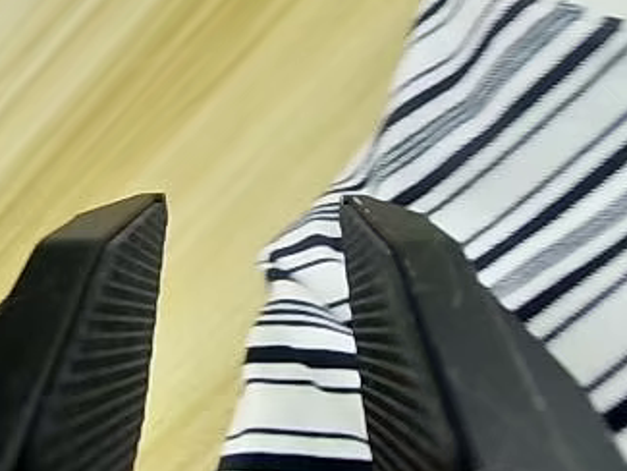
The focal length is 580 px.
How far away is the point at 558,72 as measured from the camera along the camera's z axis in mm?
138

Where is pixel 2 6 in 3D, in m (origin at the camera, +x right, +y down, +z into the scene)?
(-0.237, -0.174, 0.417)

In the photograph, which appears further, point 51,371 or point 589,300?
point 589,300

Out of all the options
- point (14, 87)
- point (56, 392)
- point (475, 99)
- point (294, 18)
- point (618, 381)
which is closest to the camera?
point (56, 392)

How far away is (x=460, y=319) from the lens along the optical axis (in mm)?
65

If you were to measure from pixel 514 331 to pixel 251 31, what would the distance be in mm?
187

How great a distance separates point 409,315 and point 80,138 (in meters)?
0.239

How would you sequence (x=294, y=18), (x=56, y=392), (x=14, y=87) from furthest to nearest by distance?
(x=14, y=87) > (x=294, y=18) > (x=56, y=392)

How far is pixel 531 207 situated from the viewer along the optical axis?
13.0cm

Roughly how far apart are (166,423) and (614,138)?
0.135 metres

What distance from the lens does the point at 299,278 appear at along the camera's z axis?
0.532 ft

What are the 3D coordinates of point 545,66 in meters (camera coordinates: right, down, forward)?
(0.055, -0.040, 0.140)

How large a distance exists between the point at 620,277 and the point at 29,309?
103mm

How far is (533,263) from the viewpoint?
0.126 metres

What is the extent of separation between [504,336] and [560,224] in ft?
0.228

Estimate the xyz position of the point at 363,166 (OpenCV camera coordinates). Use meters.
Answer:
(0.014, -0.020, 0.166)

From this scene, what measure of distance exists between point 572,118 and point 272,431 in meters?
0.101

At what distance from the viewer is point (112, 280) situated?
2.77 inches

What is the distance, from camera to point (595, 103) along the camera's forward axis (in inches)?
5.13

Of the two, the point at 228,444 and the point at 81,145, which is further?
the point at 81,145

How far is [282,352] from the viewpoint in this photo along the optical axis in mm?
155

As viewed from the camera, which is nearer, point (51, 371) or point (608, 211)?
point (51, 371)

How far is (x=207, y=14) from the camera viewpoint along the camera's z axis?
24.6cm
